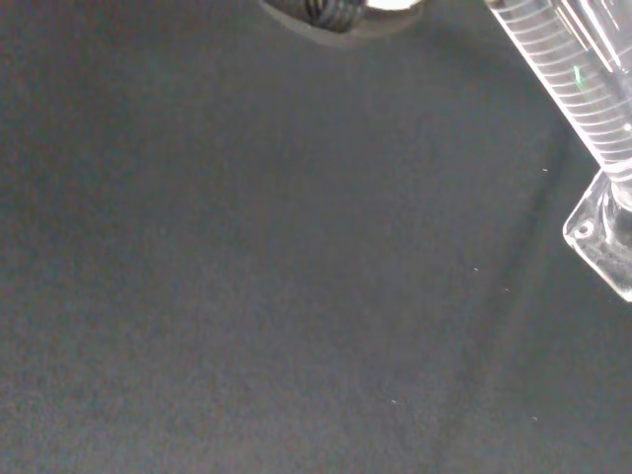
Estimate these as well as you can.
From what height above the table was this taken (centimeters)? 24.7
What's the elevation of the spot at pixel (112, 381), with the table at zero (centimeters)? 0.0
